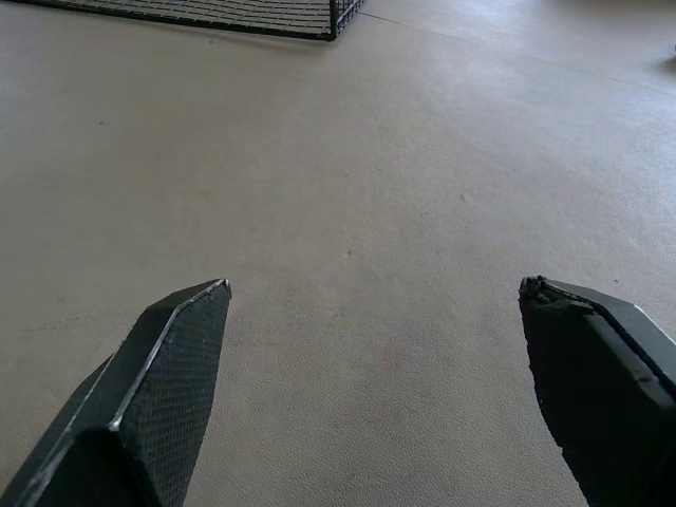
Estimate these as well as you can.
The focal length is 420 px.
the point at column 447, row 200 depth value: 6.6 inches.
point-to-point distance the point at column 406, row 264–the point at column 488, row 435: 2.4 inches.
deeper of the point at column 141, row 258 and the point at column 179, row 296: The point at column 141, row 258.
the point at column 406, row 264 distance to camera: 5.7 inches.
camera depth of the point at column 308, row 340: 4.9 inches.
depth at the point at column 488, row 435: 4.1 inches.
